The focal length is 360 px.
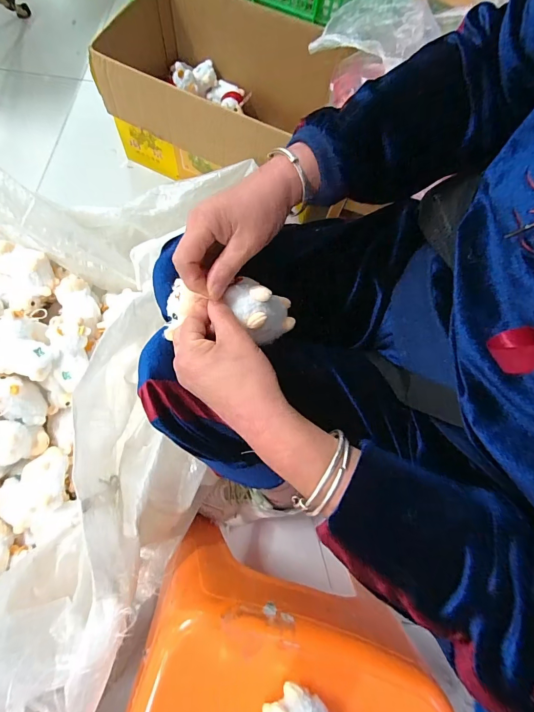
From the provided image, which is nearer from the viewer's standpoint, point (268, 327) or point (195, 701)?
point (268, 327)

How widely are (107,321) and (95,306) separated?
36mm

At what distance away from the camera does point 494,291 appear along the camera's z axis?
0.293m

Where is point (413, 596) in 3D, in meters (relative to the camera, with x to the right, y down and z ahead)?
(0.091, 0.151, 0.267)

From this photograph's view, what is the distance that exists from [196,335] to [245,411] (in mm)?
76

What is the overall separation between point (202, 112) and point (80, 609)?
0.770m

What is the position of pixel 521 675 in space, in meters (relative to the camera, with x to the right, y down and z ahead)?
(0.140, 0.175, 0.243)

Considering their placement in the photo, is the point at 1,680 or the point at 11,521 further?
the point at 11,521

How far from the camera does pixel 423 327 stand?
1.182ft

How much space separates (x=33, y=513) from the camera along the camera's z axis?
1.925ft

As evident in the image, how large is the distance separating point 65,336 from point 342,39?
0.681 metres

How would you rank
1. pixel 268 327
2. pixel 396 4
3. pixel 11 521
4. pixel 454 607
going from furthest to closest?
pixel 11 521 > pixel 396 4 > pixel 268 327 > pixel 454 607

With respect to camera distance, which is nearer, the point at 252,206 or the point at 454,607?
the point at 454,607

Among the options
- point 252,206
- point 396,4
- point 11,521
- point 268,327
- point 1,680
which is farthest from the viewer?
point 11,521

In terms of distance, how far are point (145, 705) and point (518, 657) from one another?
14.69 inches

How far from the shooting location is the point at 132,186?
2.948 feet

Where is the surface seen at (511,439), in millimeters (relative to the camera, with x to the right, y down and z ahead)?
(162, 51, 273)

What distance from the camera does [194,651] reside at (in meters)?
0.408

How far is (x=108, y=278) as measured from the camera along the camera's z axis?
0.667 meters

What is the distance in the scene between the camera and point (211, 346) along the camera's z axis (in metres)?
0.290

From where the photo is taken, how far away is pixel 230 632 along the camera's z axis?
41.1 cm

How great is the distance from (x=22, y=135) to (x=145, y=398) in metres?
1.055

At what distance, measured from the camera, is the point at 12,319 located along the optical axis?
561mm
